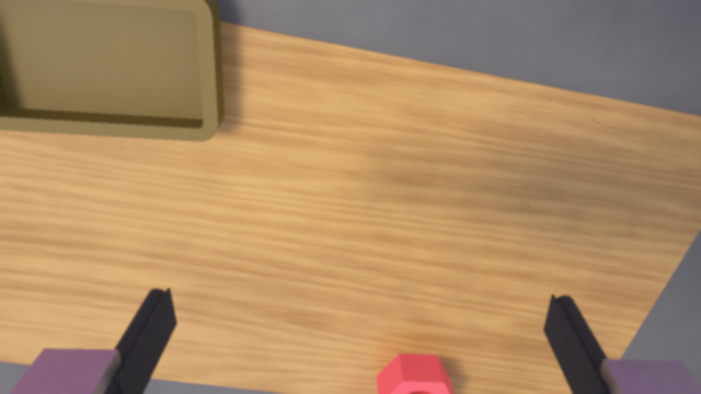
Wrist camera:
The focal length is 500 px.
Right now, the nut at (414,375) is 6.7 inches from the gripper tips.
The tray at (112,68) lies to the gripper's left.
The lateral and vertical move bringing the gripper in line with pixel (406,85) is 0.8 inches to the right and 1.0 inches up.
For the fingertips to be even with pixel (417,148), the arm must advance 4.6 inches.
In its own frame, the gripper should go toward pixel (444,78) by 1.4 inches to the right and 1.2 inches up.
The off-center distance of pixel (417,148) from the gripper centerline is 1.0 inches to the right.
